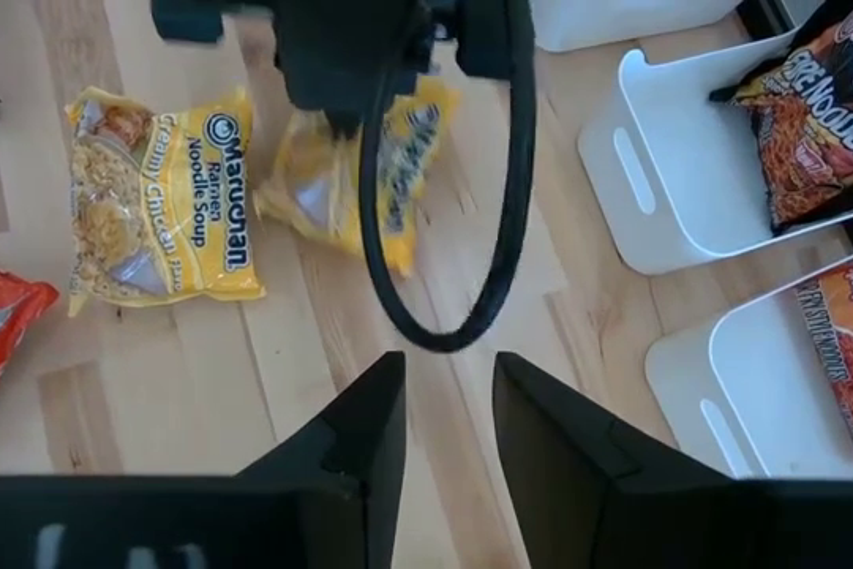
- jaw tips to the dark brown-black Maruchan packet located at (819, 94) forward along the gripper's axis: 25.9 centimeters
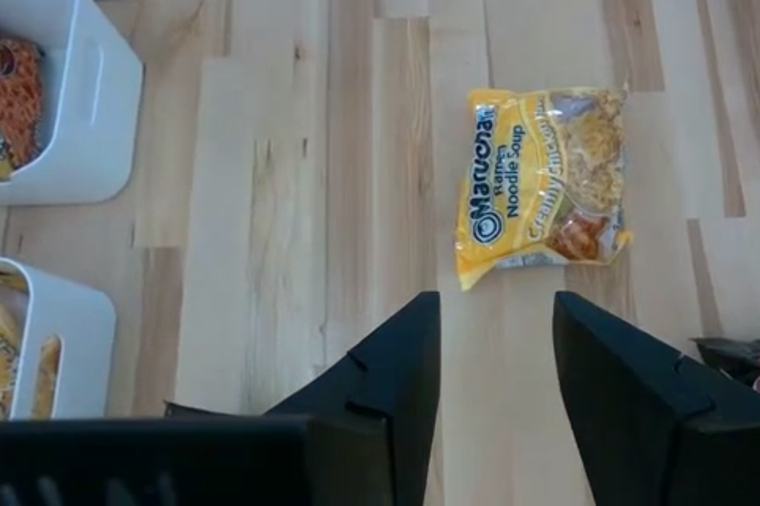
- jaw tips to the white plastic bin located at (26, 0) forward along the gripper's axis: 27.0 centimeters
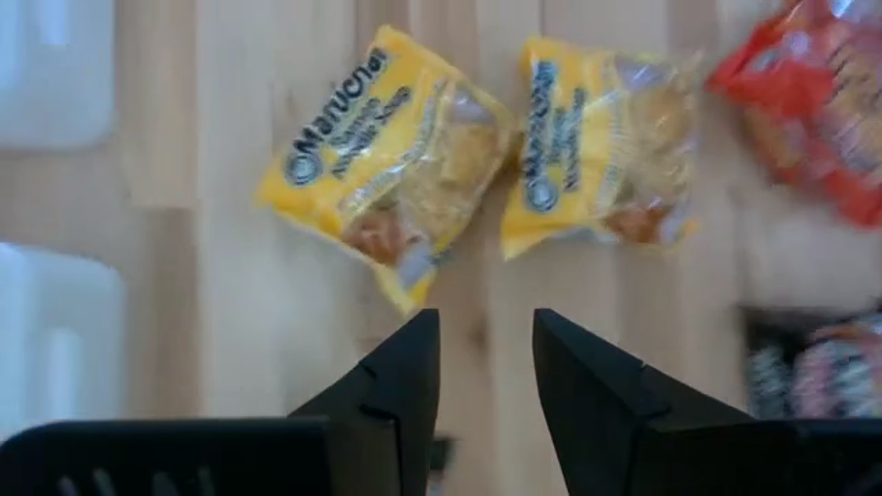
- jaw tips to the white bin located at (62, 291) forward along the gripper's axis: 8.8 centimeters
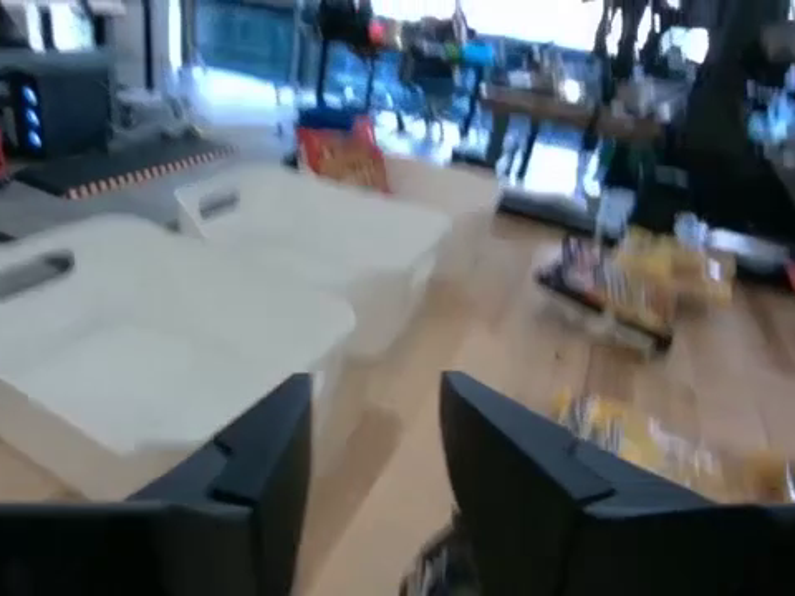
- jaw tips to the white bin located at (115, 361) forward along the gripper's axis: 21.3 centimeters
